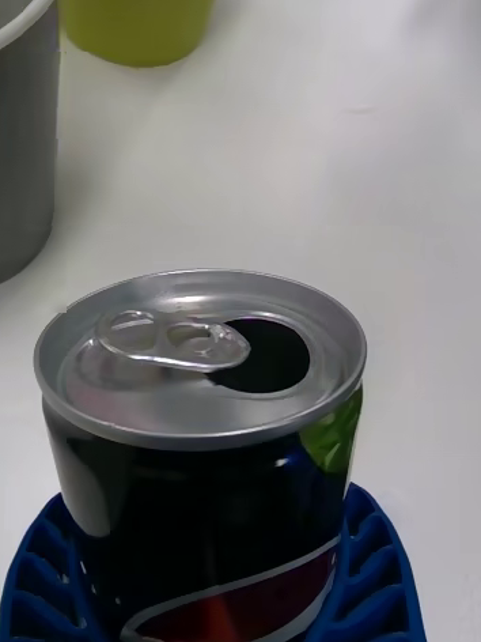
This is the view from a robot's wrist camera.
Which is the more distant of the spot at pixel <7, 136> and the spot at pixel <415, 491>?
The spot at pixel <415, 491>.
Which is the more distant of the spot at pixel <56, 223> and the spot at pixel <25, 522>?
The spot at pixel <56, 223>.
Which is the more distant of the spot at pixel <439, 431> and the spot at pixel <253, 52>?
The spot at pixel <253, 52>.
